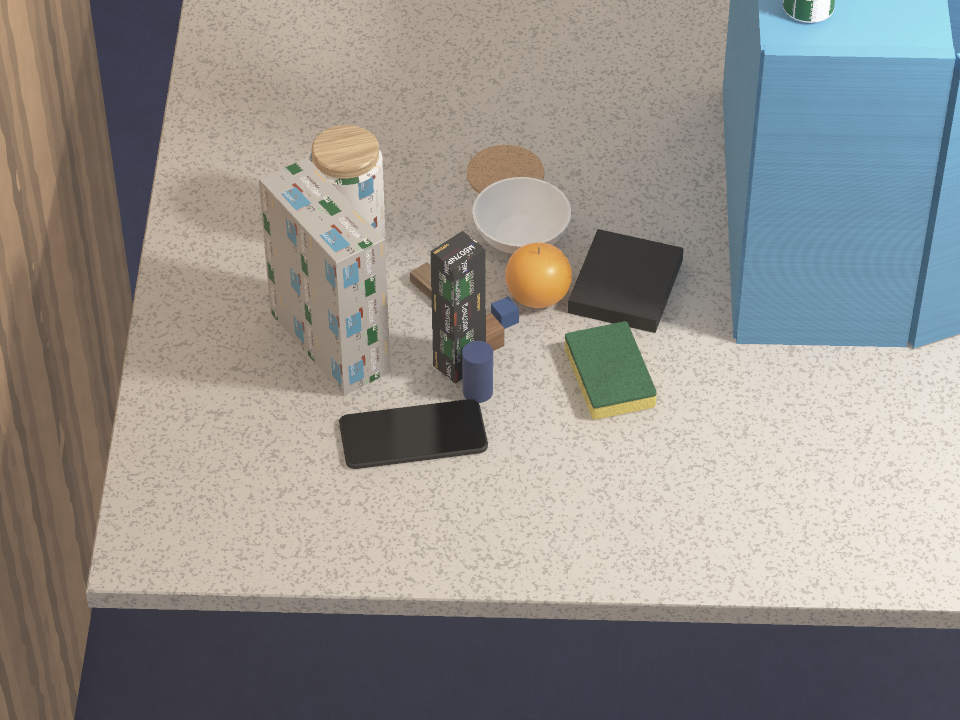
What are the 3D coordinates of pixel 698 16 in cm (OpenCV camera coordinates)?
(27.8, -43.7, 343.8)

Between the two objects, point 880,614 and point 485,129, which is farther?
point 485,129

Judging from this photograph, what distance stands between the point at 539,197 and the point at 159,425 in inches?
21.30

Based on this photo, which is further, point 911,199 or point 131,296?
point 131,296

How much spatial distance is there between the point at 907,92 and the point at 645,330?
18.07 inches

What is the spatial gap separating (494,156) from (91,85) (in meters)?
0.678

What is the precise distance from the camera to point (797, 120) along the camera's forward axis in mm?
2802

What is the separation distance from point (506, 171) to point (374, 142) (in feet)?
0.755

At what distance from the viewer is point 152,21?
180.37 inches

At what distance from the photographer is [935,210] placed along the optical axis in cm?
289.1

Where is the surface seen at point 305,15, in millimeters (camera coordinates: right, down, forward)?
(-222, -439, 3442)

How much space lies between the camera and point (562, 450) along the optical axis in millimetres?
2951

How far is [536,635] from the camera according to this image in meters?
3.712

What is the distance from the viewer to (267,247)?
3.004 metres

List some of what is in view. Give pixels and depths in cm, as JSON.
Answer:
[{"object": "bowl", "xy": [521, 213], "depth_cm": 319.1}, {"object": "sponge", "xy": [610, 370], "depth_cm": 299.6}]

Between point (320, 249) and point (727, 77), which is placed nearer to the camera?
point (320, 249)

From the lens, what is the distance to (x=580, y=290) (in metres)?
3.083

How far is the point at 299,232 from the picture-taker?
290.0cm
